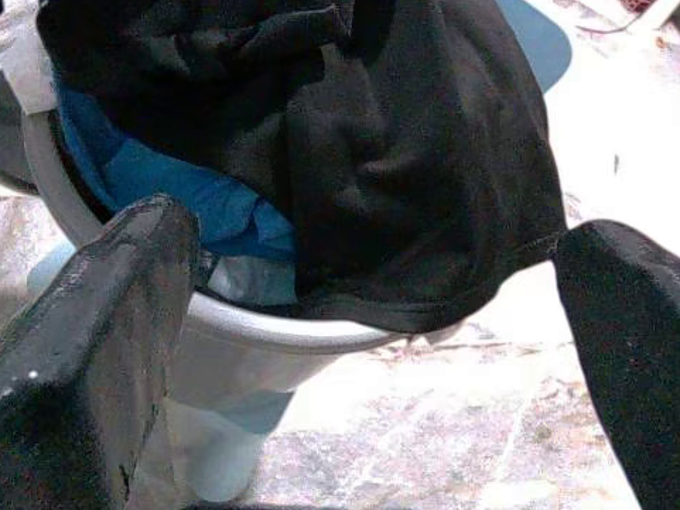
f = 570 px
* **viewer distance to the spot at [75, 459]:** 6.2 centimeters
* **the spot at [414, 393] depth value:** 96.7 centimeters
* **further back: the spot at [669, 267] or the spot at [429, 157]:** the spot at [429, 157]
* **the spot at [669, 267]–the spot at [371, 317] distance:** 24.8 centimeters
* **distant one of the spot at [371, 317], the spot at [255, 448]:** the spot at [255, 448]
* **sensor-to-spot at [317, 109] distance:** 28.6 centimeters
